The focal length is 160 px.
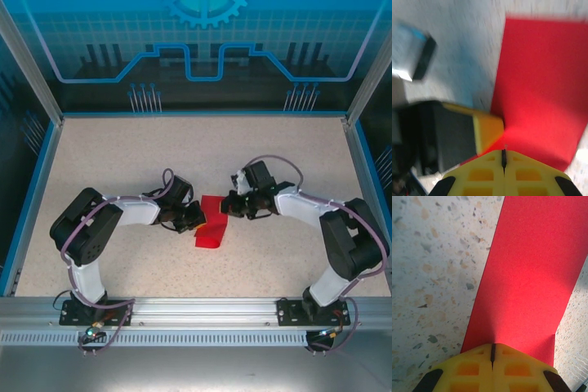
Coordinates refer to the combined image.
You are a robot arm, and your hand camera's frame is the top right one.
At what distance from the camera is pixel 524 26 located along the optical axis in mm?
134

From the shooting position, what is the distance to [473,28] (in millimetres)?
180

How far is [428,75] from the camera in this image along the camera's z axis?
0.898ft

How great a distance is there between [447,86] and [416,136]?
11.2 cm

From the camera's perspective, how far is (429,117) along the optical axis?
137mm

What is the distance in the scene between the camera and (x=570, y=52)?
111 millimetres

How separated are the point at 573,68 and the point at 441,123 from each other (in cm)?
11.3

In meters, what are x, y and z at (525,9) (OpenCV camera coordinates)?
(0.030, -0.074, 0.131)

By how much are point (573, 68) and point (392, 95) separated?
15.4cm

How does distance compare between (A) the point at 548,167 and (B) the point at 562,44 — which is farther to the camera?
(B) the point at 562,44

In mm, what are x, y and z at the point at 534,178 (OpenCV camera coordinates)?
(20, 37, 71)

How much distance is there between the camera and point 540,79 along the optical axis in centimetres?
13.1

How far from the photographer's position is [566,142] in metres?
0.123

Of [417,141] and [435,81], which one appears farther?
[435,81]

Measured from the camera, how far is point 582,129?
0.369 feet

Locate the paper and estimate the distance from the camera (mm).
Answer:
[555,81], 122 mm

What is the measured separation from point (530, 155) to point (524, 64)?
0.281ft
